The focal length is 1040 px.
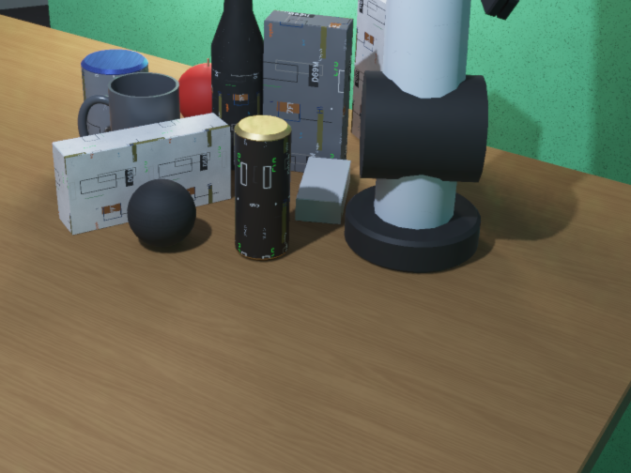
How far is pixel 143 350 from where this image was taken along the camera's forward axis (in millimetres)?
882

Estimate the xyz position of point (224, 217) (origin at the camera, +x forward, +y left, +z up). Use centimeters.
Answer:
(109.2, 9.5, 2.0)

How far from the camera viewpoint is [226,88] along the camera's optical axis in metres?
1.143

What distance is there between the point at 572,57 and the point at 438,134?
60.3 centimetres

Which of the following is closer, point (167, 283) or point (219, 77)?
point (167, 283)

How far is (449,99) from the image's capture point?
0.953 metres

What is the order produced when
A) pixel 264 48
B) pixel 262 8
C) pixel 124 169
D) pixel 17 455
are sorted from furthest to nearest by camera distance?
pixel 262 8
pixel 264 48
pixel 124 169
pixel 17 455

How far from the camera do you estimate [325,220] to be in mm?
1085

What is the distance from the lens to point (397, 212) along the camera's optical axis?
1.007 m

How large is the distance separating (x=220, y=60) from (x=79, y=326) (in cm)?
36.2

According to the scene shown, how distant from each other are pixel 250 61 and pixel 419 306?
350mm

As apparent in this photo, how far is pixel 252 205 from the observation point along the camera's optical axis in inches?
38.71

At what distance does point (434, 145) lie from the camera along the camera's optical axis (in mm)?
954

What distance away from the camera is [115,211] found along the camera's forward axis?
106.1 centimetres

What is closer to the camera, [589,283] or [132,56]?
[589,283]

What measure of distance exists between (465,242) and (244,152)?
231 millimetres

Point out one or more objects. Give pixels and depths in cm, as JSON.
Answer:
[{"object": "can", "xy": [262, 187], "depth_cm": 97.3}, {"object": "box", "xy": [309, 82], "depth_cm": 113.6}]

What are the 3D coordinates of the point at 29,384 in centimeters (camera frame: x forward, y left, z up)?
(83.8, 22.8, -11.8)
